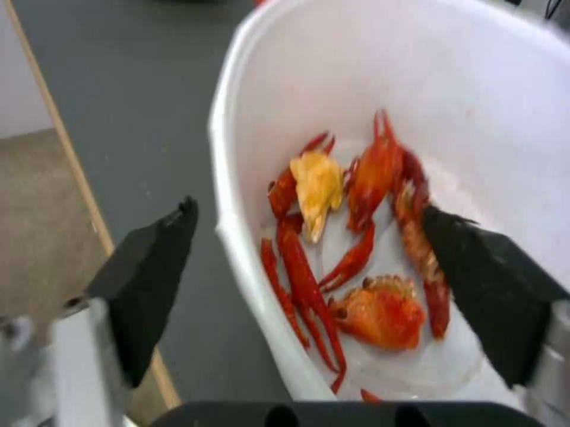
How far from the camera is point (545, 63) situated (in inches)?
7.16

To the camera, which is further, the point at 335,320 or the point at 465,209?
the point at 465,209

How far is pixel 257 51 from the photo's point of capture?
16.7 centimetres

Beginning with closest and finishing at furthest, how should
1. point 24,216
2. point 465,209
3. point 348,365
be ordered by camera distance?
point 348,365, point 465,209, point 24,216

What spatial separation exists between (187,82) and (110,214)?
14.5 centimetres

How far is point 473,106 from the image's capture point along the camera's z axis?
21.3 cm

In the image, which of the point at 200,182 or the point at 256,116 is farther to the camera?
the point at 200,182

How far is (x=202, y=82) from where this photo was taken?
0.308 metres

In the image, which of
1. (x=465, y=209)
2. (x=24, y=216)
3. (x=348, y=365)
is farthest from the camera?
(x=24, y=216)

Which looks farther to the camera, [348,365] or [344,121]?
[344,121]

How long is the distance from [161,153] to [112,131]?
0.047 m

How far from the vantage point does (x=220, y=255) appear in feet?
0.677

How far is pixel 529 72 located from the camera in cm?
18.8

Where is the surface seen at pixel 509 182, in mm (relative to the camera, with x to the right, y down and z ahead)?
(161, -16, 205)

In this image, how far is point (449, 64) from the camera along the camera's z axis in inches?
8.39

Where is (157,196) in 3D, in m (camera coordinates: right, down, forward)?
(-0.100, -0.009, 0.225)

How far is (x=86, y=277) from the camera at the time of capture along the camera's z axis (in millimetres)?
909

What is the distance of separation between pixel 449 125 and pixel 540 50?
0.060 metres

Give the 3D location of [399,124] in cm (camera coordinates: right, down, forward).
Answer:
(9.5, -5.5, 23.9)

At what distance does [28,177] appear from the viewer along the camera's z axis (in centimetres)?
104.1

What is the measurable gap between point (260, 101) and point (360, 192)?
82 mm

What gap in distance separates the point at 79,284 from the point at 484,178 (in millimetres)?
1057

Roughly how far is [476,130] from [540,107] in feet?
0.121
